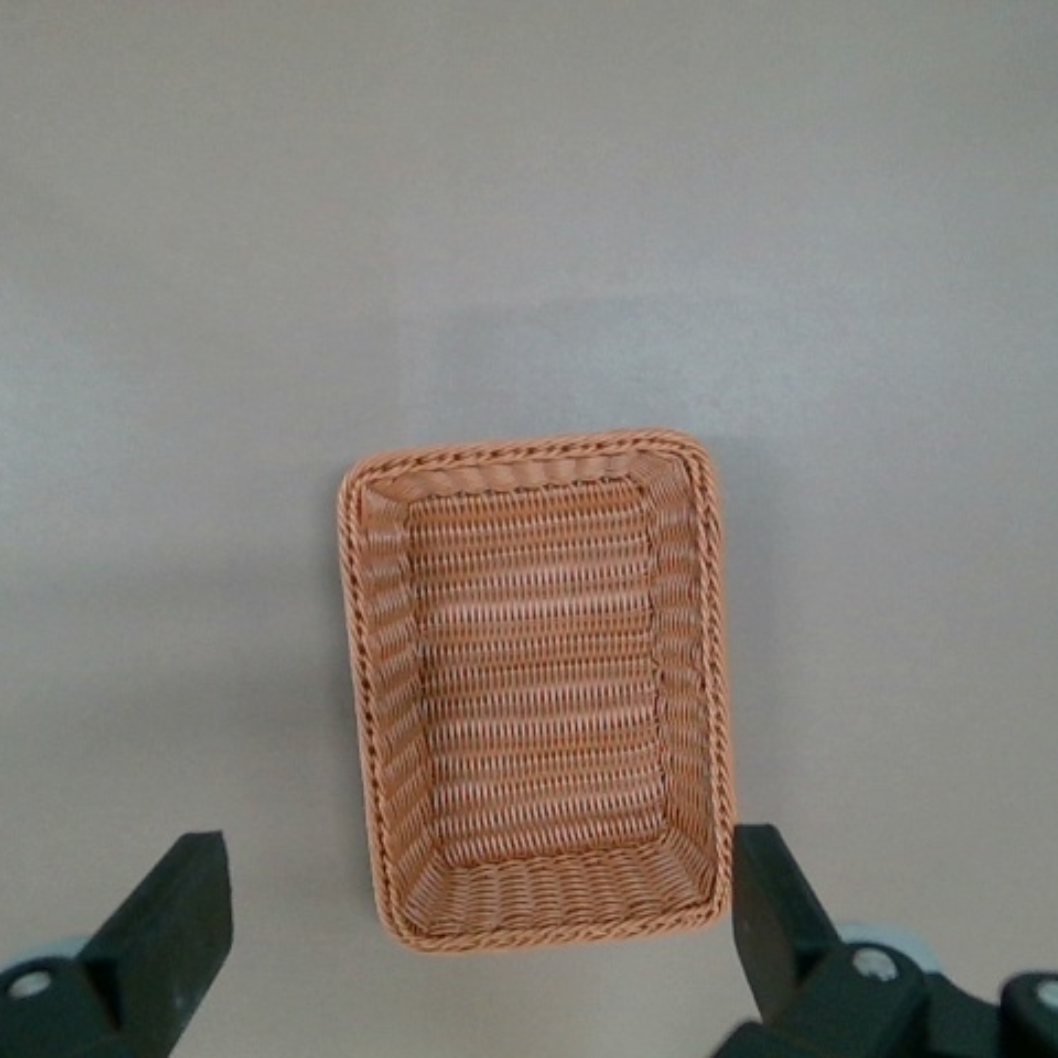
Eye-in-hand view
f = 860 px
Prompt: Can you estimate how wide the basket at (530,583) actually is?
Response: I'd put it at 240 mm.

